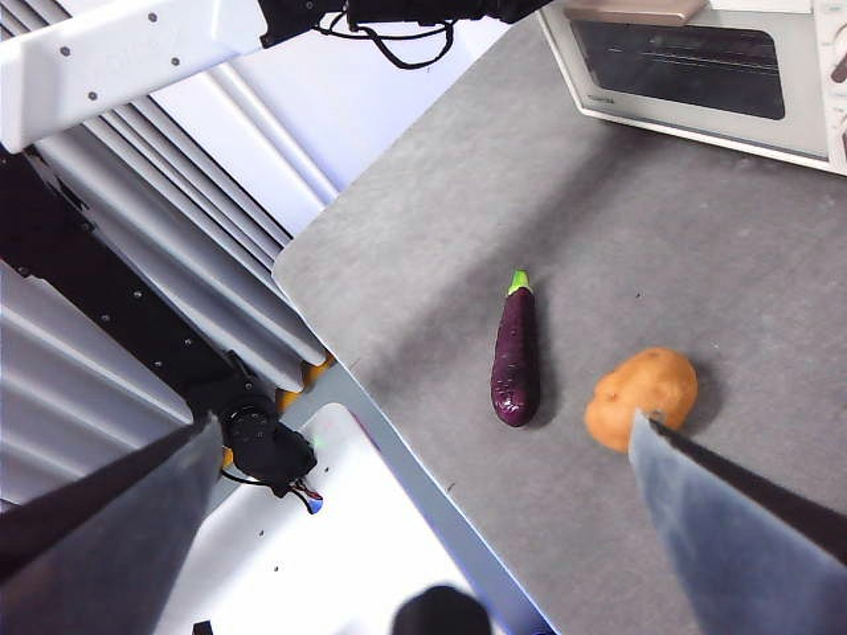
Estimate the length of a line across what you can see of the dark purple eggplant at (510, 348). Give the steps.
Actual span ≈ 3.9 cm
Endpoints: (495, 348), (536, 348)
Span in pixels = 536 - 495 = 41 px
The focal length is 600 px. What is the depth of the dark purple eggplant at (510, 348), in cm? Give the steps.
Distance = focal length × actual span / span in pixels = 600 × 3.9 / 41 = 57.1 cm
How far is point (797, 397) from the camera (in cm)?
43.7
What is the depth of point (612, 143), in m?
0.693
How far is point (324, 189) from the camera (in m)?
1.650
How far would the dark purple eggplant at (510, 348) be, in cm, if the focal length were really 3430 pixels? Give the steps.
Distance = focal length × actual span / span in pixels = 3430 × 3.9 / 41 = 326.3 cm
